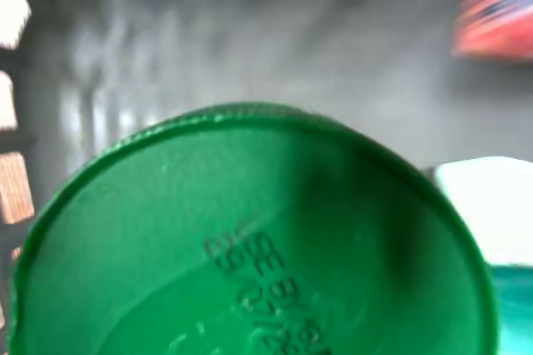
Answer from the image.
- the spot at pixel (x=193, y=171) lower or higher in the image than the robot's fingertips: higher
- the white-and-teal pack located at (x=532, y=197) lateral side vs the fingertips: right
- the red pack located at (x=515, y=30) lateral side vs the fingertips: right
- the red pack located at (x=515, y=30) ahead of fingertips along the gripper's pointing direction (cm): 4.0
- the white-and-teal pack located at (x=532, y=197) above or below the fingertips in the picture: above
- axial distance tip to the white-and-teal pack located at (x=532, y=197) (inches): 1.9
